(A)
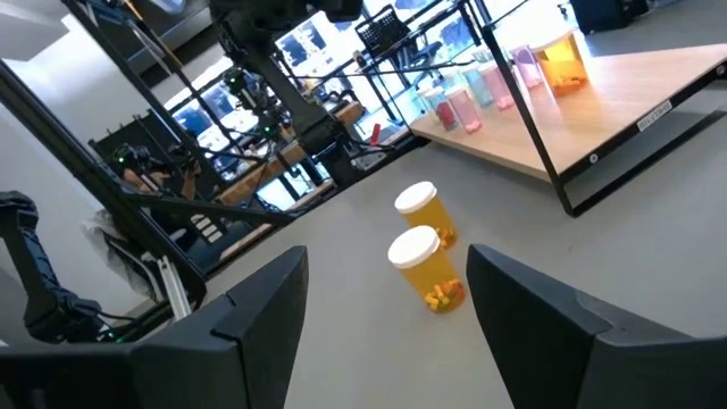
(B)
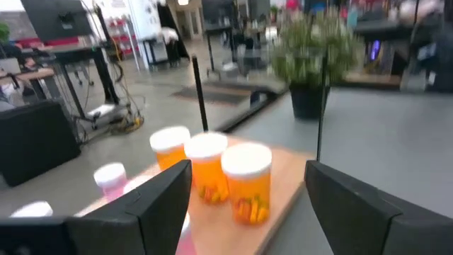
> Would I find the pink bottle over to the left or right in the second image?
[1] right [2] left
[2]
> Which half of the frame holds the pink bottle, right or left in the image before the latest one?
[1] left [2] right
[2]
